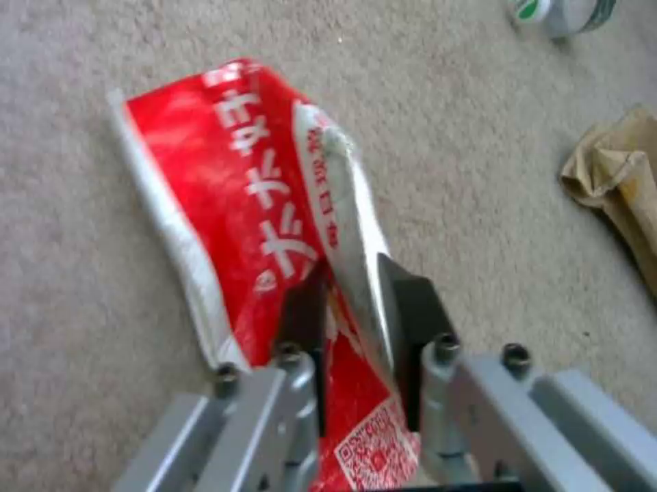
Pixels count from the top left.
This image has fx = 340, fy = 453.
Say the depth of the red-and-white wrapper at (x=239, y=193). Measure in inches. 5.5
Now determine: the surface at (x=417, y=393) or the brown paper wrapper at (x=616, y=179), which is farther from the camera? brown paper wrapper at (x=616, y=179)
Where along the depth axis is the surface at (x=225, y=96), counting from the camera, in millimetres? 146
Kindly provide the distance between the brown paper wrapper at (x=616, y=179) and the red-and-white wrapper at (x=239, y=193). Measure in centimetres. 32.4
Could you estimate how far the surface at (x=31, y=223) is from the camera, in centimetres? 11.6
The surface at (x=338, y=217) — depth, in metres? 0.121
